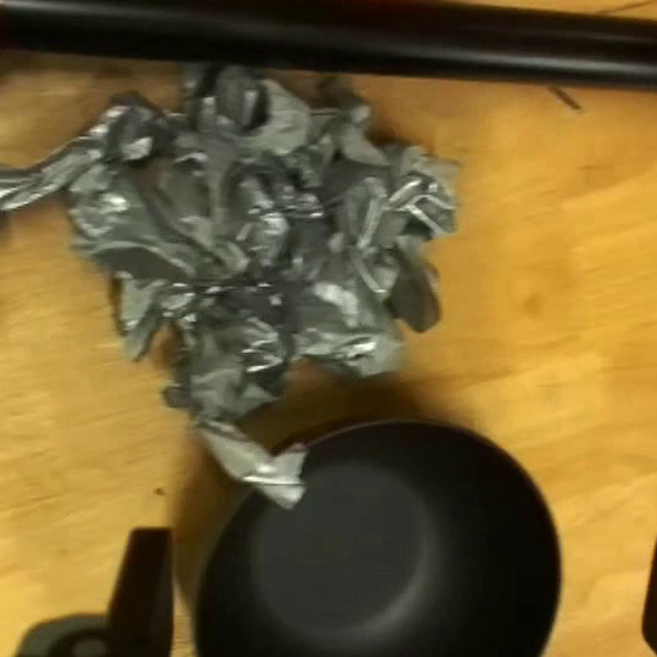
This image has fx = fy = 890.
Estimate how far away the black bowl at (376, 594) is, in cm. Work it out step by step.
Real size ≈ 15.6 cm
Opposite edges: (237, 508), (539, 655)
Size in the image = √((539 − 237)² + (655 − 508)²) = 336 px
Distance = focal length × real size ÷ size in the image = 890 × 15.6 ÷ 336 = 41.3 cm
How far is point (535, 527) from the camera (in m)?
0.405
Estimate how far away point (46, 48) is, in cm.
31.3
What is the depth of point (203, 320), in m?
0.350
